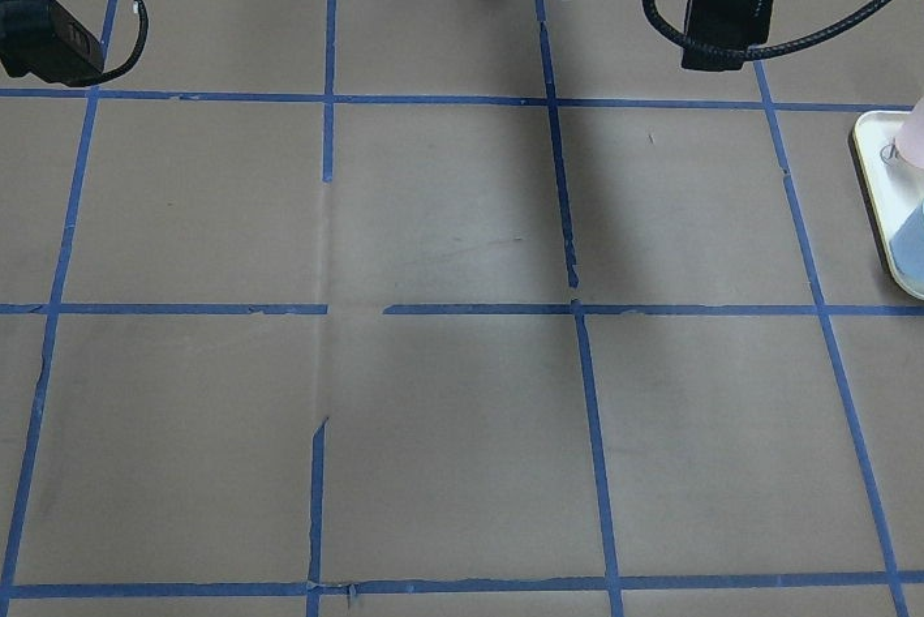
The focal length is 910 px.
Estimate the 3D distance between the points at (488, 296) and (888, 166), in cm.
45.6
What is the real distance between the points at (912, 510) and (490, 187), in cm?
46.9
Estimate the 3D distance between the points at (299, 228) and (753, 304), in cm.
44.6
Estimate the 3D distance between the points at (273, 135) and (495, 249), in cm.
26.0
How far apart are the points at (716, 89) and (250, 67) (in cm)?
50.9
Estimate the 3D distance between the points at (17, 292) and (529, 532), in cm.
50.8
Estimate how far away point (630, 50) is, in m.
1.03
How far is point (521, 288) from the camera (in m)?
0.87
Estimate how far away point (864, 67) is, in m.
1.03
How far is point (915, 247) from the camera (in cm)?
85.9
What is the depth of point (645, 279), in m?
0.88
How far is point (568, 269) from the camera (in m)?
0.88
